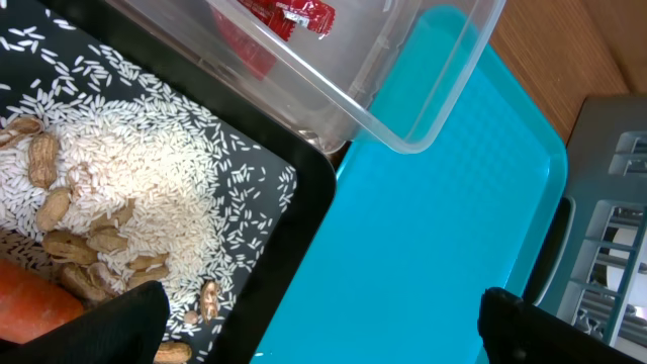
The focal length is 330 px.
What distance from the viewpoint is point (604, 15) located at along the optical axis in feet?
1.465

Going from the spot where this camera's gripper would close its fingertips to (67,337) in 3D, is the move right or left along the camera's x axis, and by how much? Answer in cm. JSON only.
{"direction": "left", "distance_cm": 4.8}

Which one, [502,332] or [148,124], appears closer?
[502,332]

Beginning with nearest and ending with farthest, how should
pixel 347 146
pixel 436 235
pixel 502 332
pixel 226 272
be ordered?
pixel 502 332
pixel 226 272
pixel 347 146
pixel 436 235

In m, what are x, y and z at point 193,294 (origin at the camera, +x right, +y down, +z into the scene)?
(-0.089, 0.076, 0.221)

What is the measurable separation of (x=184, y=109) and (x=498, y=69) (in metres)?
0.311

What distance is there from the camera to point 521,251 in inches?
15.96

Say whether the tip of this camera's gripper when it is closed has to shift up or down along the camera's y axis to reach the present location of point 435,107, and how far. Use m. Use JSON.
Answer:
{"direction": "up", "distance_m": 0.076}

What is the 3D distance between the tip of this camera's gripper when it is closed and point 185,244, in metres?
0.149

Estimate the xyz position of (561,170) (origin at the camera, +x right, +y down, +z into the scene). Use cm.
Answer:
(30.3, -1.6, 41.6)

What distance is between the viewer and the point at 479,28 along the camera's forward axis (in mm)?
193

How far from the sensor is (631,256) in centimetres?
34.3

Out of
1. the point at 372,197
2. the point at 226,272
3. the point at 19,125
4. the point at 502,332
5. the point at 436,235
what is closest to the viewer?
the point at 502,332

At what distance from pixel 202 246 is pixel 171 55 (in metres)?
0.120

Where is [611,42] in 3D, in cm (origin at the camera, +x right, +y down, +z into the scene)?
(41.7, -20.3, 47.3)

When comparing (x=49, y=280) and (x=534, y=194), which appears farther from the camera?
(x=534, y=194)

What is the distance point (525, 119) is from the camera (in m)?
0.385

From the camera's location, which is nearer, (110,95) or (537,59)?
(110,95)

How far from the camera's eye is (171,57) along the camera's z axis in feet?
0.579

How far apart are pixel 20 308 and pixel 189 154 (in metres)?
0.113

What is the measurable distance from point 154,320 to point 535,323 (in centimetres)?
9.5

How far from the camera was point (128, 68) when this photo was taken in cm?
19.4

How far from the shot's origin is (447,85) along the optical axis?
18.8cm

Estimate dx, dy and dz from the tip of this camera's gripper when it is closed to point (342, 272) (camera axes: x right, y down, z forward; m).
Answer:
(0.016, 0.043, 0.184)

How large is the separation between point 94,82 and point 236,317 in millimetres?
175

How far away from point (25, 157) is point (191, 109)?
8.9 cm

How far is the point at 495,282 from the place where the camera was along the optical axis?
1.270 ft
